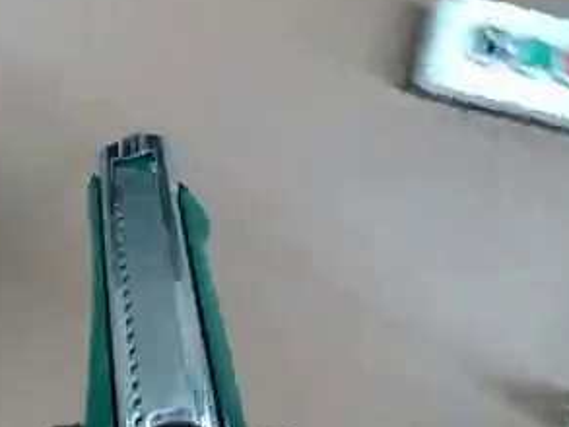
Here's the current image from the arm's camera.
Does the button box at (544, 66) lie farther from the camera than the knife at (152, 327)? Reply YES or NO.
YES
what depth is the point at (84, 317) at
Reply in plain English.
Seen from the camera, the point at (84, 317) lies at a depth of 60.3 cm.
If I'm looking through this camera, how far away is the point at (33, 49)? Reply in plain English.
The camera is separated from the point at (33, 49) by 59.6 cm.
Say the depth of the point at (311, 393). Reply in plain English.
In this image, the depth of the point at (311, 393) is roughly 62.2 cm.
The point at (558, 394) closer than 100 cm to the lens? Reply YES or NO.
YES
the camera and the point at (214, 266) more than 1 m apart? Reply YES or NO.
NO
